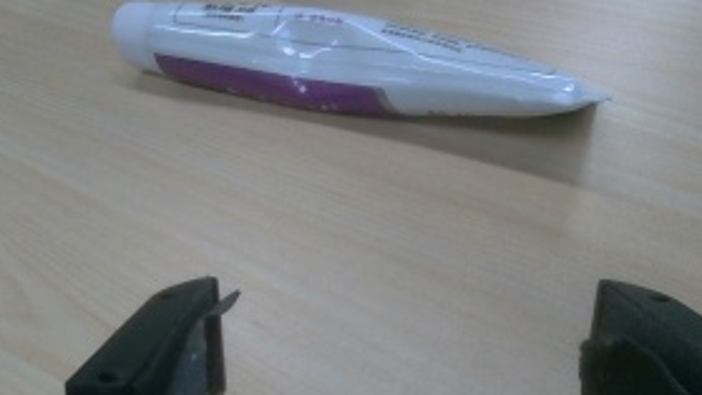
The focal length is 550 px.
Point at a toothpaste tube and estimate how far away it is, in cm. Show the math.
Position in the image: (300, 56)
Edges: (350, 112), (364, 17)
Apparent size = √((364 - 350)² + (112 - 17)²) = 96 px
Real size ≈ 3.4 cm
Depth = focal length · real size / apparent size = 550 · 3.4 / 96 = 19.5 cm
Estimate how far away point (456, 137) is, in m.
0.202
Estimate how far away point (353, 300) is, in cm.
16.7
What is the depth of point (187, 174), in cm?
20.8
